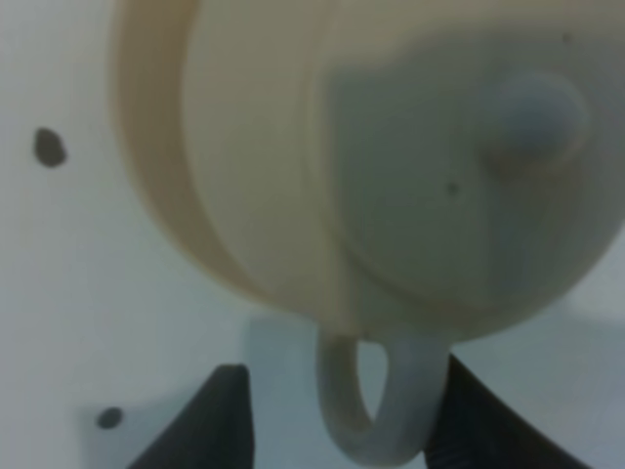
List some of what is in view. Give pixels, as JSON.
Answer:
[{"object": "teapot", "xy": [294, 185]}]

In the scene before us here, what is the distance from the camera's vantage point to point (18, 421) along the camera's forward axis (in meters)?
0.15

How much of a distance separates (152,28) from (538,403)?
16.2 cm

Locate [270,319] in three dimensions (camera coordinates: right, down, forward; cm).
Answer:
(-1.2, 2.3, 16.2)

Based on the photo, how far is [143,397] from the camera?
0.513ft

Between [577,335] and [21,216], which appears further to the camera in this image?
[577,335]

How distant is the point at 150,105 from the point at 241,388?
7.0cm

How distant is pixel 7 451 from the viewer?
0.15 meters

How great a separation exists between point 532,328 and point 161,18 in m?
0.14

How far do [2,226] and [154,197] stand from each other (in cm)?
3.3

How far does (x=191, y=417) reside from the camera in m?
0.09

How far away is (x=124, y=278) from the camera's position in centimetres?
14.7

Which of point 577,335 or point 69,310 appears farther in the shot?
point 577,335

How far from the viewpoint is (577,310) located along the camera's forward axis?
0.19 meters

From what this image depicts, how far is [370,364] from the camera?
0.17 meters

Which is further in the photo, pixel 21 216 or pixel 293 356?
pixel 293 356

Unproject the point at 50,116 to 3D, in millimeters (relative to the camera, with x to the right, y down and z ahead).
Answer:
(-58, -26, 131)

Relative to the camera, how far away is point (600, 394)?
204mm
